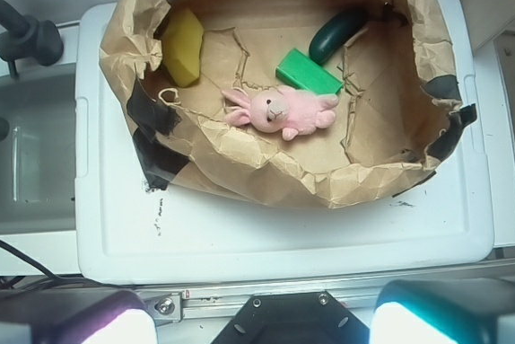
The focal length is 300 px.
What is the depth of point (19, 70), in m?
0.33
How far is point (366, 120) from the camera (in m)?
0.28
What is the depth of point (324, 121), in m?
0.27
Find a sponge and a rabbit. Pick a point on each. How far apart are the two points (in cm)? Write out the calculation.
Sponge: pixel (307, 71), depth ≈ 28.1 cm
Rabbit: pixel (280, 109), depth ≈ 26.4 cm
Difference in the image plane ≈ 5.1 cm
Depth difference = 28.1 - 26.4 = 1.7 cm
Total distance = √(difference in the image plane² + depth difference²) = √(5.1² + 1.7²) = 5.4 cm
